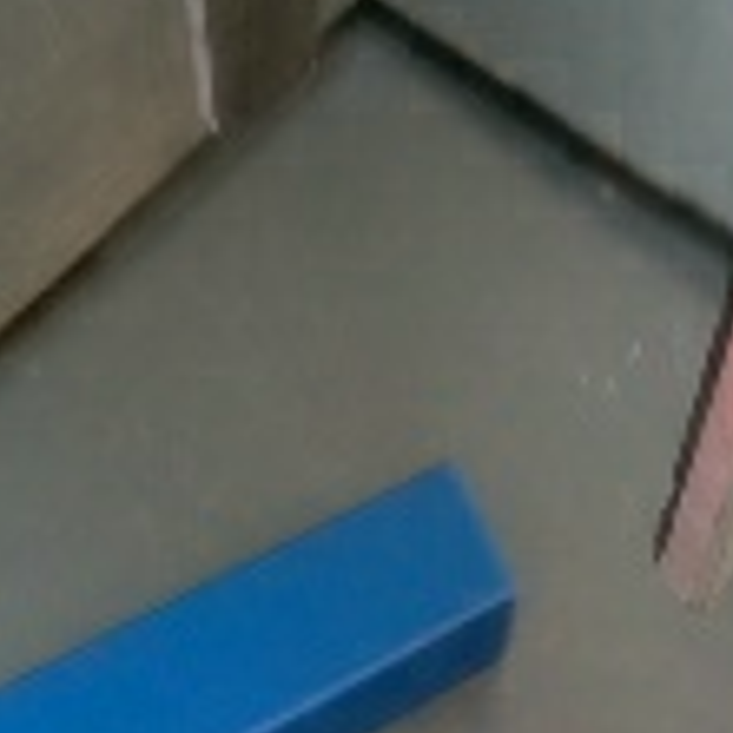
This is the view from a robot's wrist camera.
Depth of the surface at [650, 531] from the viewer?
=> 25.9cm.
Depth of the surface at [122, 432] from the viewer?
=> 27.1cm.
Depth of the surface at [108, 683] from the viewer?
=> 21.1cm.
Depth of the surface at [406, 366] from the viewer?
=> 28.5cm.
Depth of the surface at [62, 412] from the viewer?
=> 27.3cm.
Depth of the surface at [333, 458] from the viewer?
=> 26.8cm.
